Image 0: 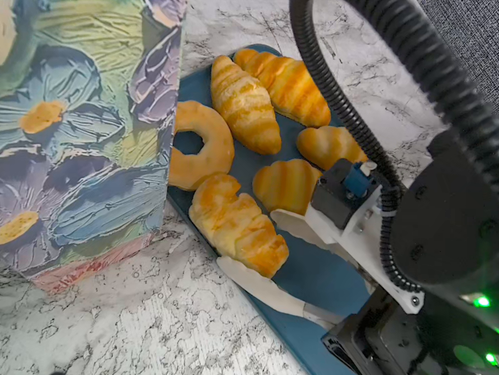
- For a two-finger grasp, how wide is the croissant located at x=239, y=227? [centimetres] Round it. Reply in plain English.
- Maybe 6 cm.
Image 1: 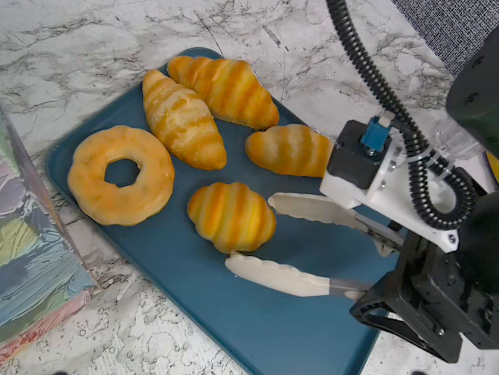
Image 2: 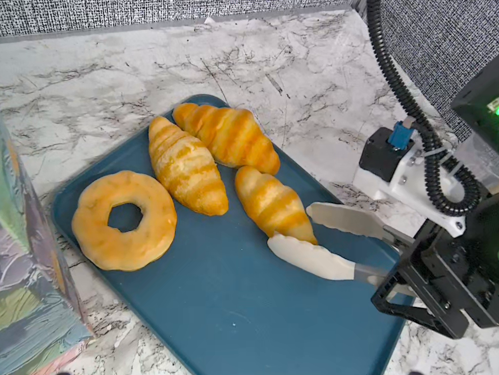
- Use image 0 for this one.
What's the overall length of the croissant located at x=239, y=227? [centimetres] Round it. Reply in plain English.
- Somewhere around 11 cm.
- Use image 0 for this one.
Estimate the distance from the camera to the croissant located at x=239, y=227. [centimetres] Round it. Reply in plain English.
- About 33 cm from the camera.
